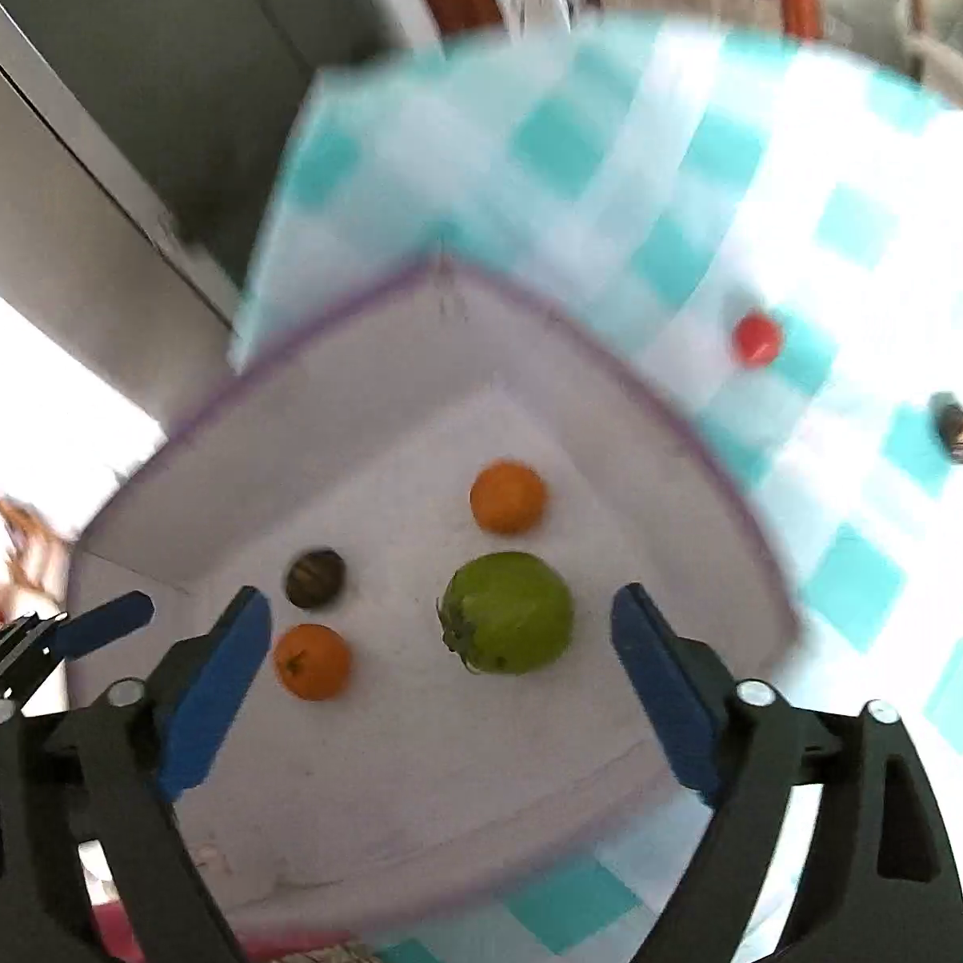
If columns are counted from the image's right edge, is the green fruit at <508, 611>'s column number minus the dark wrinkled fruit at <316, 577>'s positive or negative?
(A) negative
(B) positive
A
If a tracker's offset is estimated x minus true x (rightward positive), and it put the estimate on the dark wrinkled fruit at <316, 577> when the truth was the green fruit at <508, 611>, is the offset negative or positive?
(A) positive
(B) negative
B
